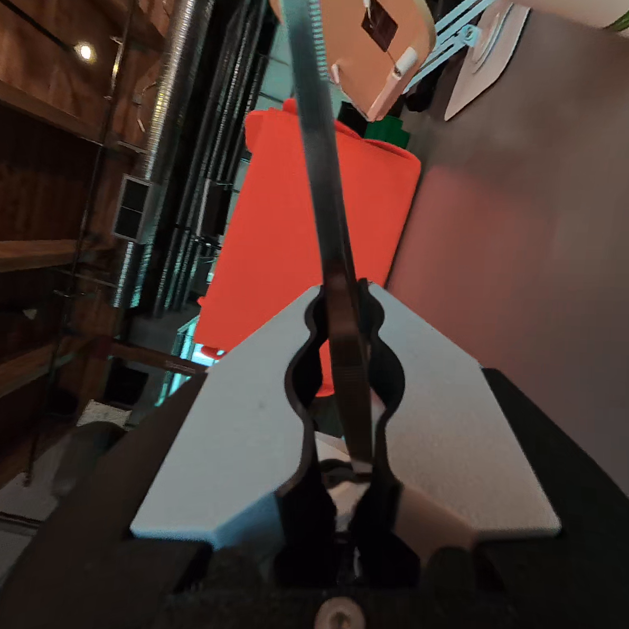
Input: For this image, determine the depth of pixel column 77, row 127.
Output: 407.3 centimetres
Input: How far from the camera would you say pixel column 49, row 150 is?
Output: 442.4 centimetres
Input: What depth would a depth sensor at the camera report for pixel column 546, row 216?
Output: 28.8 centimetres
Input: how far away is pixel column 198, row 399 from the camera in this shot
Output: 8.9 centimetres
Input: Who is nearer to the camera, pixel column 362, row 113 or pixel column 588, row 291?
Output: pixel column 588, row 291
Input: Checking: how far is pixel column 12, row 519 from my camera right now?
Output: 143.2 centimetres
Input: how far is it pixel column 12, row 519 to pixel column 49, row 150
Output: 404.2 centimetres
